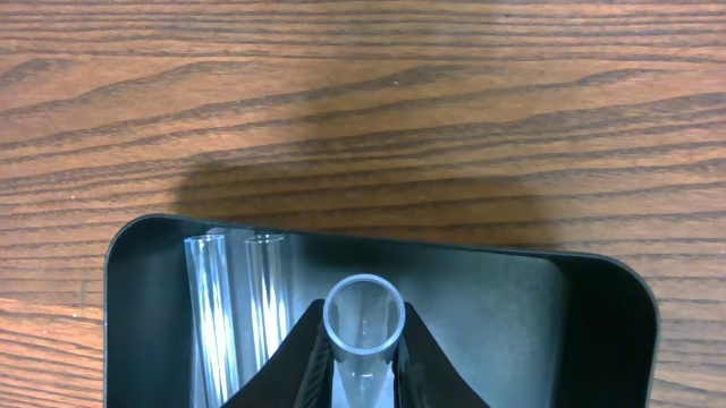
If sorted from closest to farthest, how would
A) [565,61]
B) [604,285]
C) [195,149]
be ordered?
[604,285] → [565,61] → [195,149]

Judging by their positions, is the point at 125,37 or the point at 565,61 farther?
the point at 125,37

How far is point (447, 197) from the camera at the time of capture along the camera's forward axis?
16.2 cm

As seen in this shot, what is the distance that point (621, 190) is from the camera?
155 mm

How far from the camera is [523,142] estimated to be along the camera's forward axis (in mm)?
158

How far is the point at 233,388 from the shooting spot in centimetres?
17.6

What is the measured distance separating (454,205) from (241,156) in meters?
0.10

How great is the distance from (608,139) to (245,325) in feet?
0.59

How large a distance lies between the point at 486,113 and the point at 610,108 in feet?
0.17

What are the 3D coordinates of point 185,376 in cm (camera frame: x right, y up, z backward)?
(-8.2, -7.9, -17.3)

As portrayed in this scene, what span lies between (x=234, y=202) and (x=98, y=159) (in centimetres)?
7.4

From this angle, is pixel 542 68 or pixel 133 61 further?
pixel 133 61

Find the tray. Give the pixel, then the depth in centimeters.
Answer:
[374,240], 16.6 centimeters

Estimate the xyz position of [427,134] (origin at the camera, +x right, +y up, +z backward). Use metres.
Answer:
(0.029, 0.032, -0.162)

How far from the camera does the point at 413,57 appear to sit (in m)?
0.16

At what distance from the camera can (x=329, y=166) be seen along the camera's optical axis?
16.8cm

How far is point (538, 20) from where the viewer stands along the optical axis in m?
0.15

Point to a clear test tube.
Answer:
(363, 297)

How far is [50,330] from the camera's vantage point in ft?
0.63
